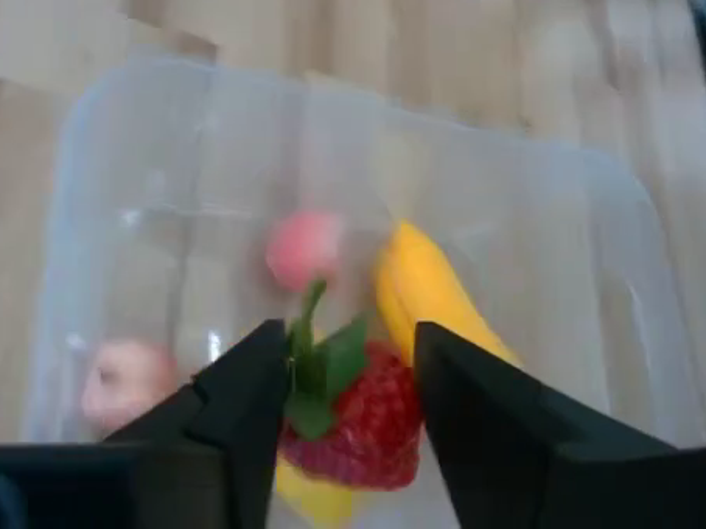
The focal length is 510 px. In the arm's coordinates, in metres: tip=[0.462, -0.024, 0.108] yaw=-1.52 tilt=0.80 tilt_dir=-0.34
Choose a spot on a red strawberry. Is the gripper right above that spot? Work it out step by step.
Red strawberry: pixel (367, 425)
Spot straight below the gripper: (348, 343)
Error right in the picture ≈ 0.004 m
Error up in the picture ≈ -0.017 m
Picture right, in the arm's axes = (cos(yaw), sin(yaw)) = (cos(-1.52), sin(-1.52)) = (0.051, -0.999)
Picture up, in the arm's axes = (-sin(yaw), cos(yaw)) = (0.999, 0.051)
Move = error right × picture right + error up × picture up = 0.004 × (0.051, -0.999) + (-0.017) × (0.999, 0.051) = (-0.017, -0.005) m
Goal = tip + move = (0.462, -0.024) + (-0.017, -0.005) = (0.445, -0.029) m
Distance to move = √((-0.017)² + (-0.005)²) = 0.018 m
Lined up (within 0.02 m)? 0.018 < 0.02, so yes
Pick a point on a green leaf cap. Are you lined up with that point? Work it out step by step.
Green leaf cap: pixel (325, 364)
Spot straight below the gripper: (348, 343)
Error right in the picture ≈ -0.006 m
Error up in the picture ≈ -0.005 m
Picture right, in the arm's axes = (cos(yaw), sin(yaw)) = (cos(-1.52), sin(-1.52)) = (0.051, -0.999)
Picture up, in the arm's axes = (-sin(yaw), cos(yaw)) = (0.999, 0.051)
Move = error right × picture right + error up × picture up = -0.006 × (0.051, -0.999) + (-0.005) × (0.999, 0.051) = (-0.005, 0.006) m
Goal = tip + move = (0.462, -0.024) + (-0.005, 0.006) = (0.457, -0.018) m
Distance to move = √((-0.005)² + 0.006²) = 0.008 m
Lined up (within 0.02 m)? 0.008 < 0.02, so yes
